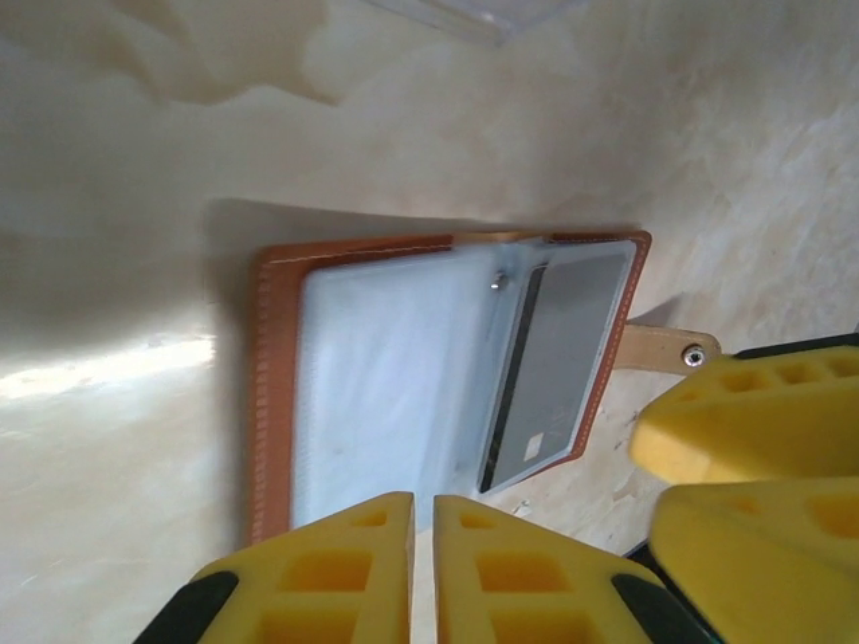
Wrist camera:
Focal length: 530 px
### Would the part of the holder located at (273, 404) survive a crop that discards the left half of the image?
No

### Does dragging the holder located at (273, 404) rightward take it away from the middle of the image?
No

